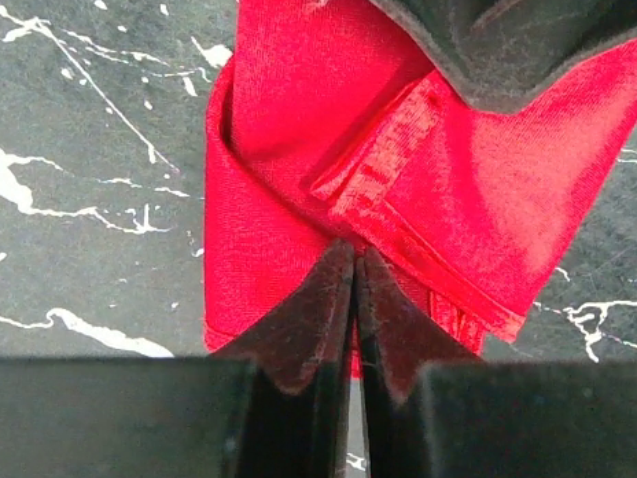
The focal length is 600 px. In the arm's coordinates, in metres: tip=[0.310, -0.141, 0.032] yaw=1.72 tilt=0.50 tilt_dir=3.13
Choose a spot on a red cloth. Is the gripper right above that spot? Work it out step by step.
Red cloth: at (354, 155)
Where the gripper would land: (348, 220)
Offset right in the image ~ 0.001 m
Offset up in the image ~ 0.025 m
Image right, in the arm's axes = (cos(yaw), sin(yaw)) = (cos(1.72), sin(1.72)) = (-0.149, 0.989)
Image up, in the arm's axes = (-sin(yaw), cos(yaw)) = (-0.989, -0.149)
Move = offset right * image right + offset up * image up = 0.001 * (-0.149, 0.989) + 0.025 * (-0.989, -0.149) = (-0.025, -0.003) m
New position = tip + move = (0.310, -0.141) + (-0.025, -0.003) = (0.285, -0.144) m
Length of the move = sqrt((-0.025)**2 + (-0.003)**2) = 0.025 m
Lined up (within 0.02 m)? 0.025 >= 0.02, so no
